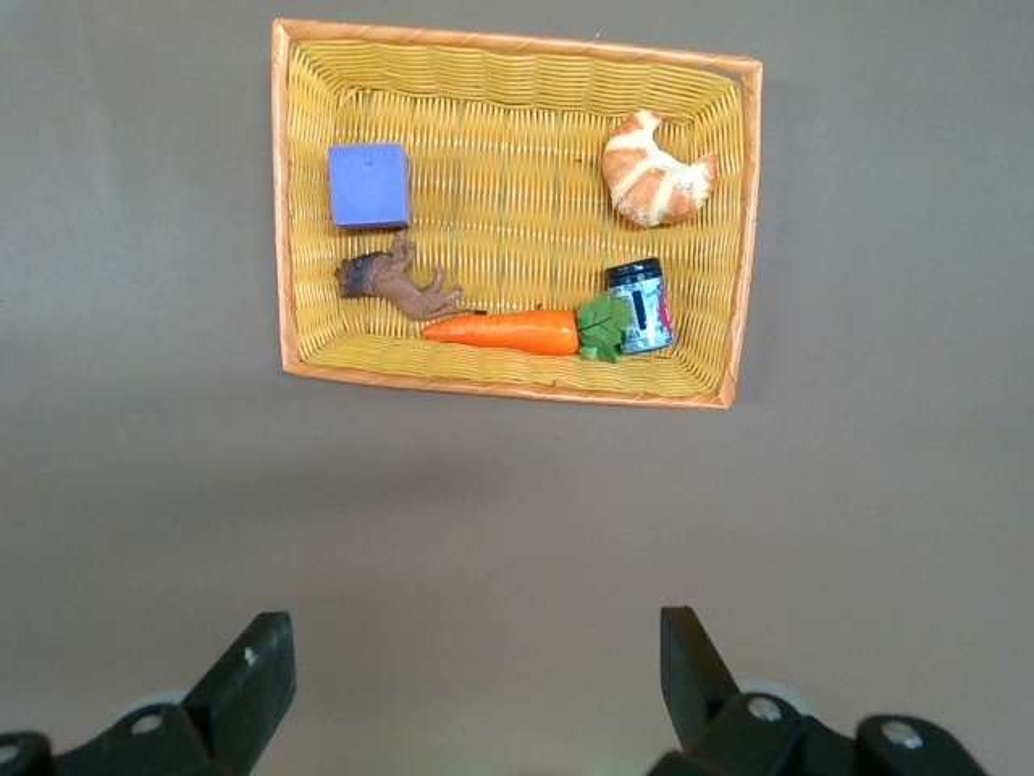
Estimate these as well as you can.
Let's figure out how wide the basket is. 15.6 inches
